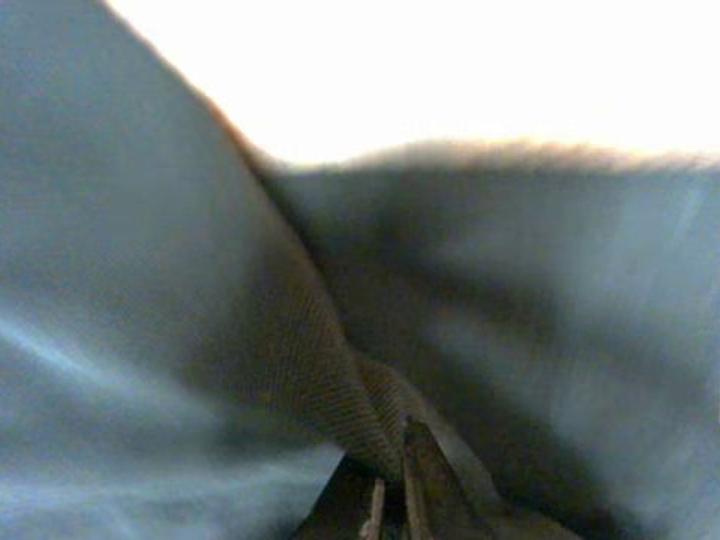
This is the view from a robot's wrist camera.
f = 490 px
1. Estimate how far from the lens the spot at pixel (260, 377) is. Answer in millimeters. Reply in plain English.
In camera coordinates, the spot at pixel (260, 377) has a depth of 122mm.
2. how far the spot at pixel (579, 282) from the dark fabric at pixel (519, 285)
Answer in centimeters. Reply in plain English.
The direct distance between the spot at pixel (579, 282) and the dark fabric at pixel (519, 285) works out to 1.6cm.
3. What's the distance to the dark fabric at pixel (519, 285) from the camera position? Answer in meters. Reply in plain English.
From where the picture was taken, the dark fabric at pixel (519, 285) is about 0.122m away.
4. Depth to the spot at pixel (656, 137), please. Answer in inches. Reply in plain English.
The distance between the lens and the spot at pixel (656, 137) is 5.2in.
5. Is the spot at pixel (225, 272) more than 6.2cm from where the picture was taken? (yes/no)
Yes
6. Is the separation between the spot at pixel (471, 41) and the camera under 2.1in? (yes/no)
No
